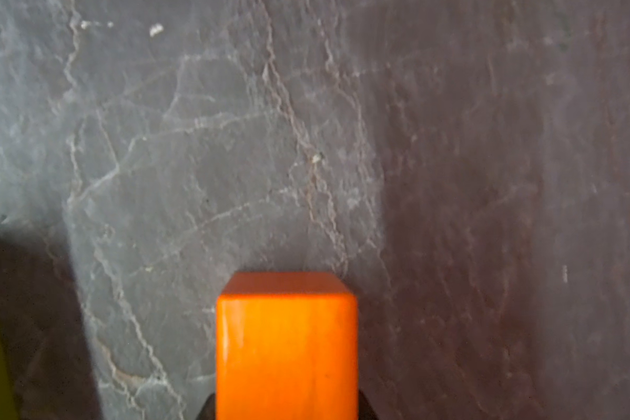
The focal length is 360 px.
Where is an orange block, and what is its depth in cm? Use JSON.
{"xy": [285, 315], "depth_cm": 7.3}
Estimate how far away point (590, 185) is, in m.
0.13
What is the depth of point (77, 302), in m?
0.09
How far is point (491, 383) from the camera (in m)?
0.13
